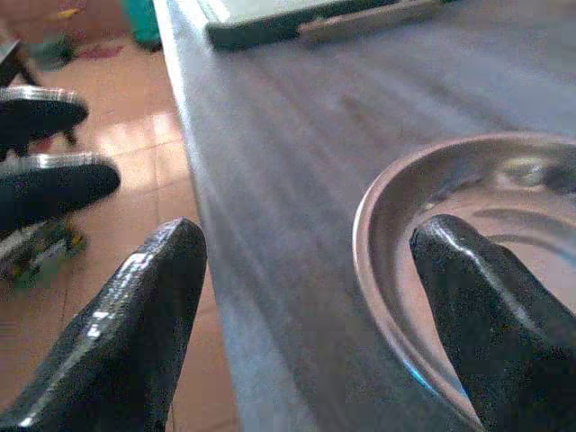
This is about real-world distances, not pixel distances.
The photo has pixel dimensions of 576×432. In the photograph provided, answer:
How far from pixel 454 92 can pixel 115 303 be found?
0.257 m

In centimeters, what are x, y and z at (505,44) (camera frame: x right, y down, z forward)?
(17.5, -13.4, 29.2)

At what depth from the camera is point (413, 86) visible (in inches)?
10.29

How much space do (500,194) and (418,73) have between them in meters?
0.136

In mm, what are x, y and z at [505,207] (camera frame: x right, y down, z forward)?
(105, -2, 175)

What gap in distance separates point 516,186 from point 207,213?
0.512 ft

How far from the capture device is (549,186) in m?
0.176

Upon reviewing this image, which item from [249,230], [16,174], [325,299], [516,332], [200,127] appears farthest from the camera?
[200,127]

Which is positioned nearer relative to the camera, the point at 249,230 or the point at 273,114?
the point at 249,230

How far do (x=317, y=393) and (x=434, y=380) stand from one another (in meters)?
0.042

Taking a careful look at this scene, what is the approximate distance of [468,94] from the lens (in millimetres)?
248

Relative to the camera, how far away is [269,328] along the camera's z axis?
0.498 feet

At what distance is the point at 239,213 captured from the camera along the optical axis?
0.634 ft

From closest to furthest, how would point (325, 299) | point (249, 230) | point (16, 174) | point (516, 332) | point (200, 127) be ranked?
1. point (516, 332)
2. point (16, 174)
3. point (325, 299)
4. point (249, 230)
5. point (200, 127)

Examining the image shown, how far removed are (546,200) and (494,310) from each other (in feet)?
0.454

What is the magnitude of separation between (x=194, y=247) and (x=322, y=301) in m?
0.079

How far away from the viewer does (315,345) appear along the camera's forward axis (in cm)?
14.5

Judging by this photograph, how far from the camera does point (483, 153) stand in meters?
0.175

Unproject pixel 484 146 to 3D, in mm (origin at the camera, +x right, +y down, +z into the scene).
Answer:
(94, -31, 173)

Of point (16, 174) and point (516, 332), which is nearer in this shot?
point (516, 332)

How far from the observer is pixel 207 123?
9.91 inches

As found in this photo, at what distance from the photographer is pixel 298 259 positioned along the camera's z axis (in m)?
0.171

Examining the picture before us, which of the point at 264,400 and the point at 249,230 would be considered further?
the point at 249,230
